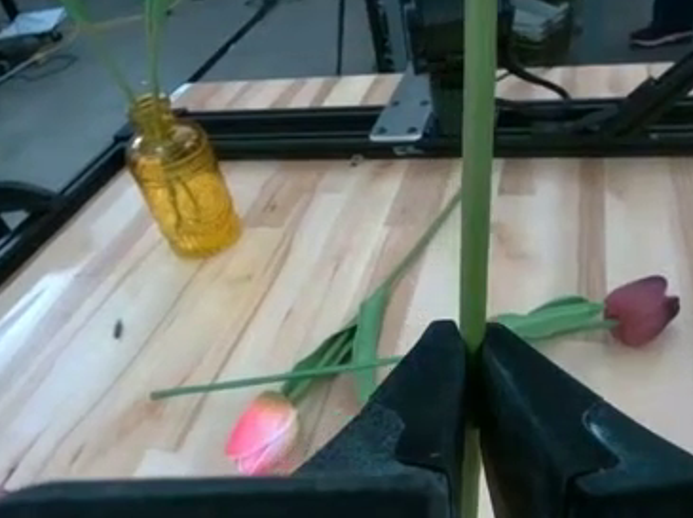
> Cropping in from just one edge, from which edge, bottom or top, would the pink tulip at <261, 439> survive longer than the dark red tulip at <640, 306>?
top
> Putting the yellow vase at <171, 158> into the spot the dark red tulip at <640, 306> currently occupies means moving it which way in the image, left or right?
right
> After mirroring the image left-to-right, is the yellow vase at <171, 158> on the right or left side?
right
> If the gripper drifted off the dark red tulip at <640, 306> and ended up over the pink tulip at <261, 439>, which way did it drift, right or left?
left
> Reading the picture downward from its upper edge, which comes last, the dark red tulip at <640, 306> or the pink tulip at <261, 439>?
the pink tulip
